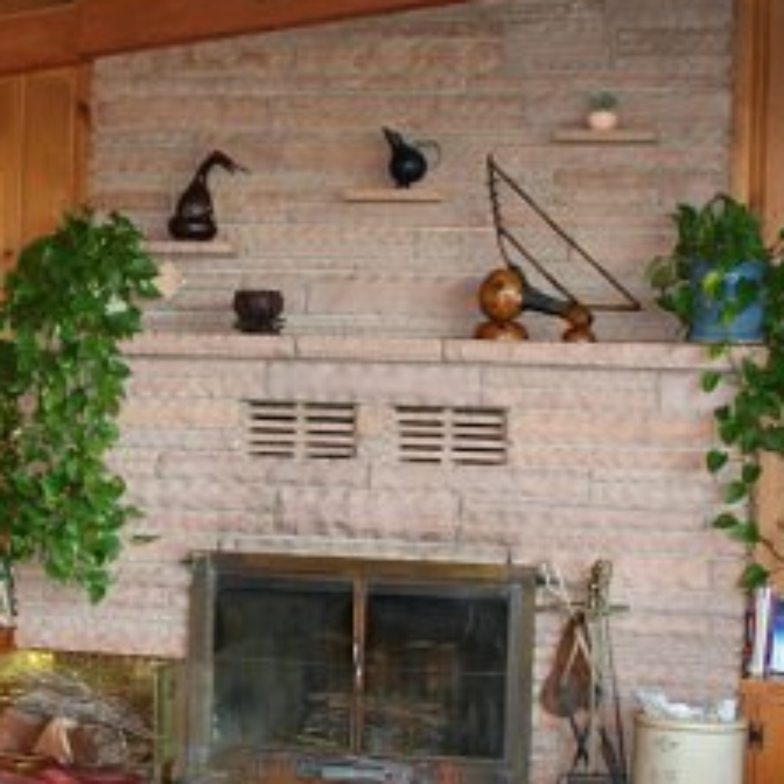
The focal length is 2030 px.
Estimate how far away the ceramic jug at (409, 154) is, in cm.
637.9
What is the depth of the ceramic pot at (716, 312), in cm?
588.3
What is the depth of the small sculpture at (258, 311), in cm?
637.5
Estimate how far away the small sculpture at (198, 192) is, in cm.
656.6
